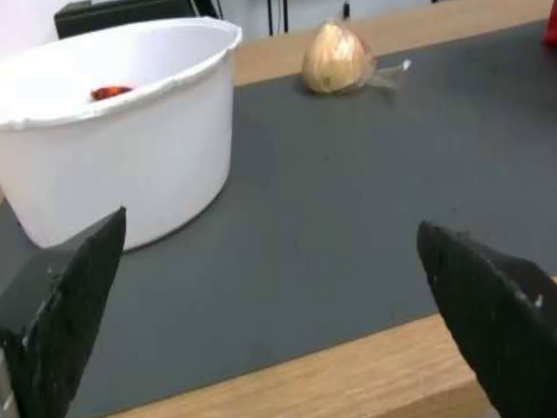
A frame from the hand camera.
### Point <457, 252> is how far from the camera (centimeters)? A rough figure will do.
Around 11 cm.

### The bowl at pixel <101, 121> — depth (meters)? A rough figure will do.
Close to 0.21 m.

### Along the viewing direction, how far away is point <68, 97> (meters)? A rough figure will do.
Roughly 0.37 m from the viewpoint.

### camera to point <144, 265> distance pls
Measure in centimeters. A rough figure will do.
Close to 26 cm.

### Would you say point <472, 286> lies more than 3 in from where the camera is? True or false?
true

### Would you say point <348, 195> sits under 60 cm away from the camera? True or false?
true

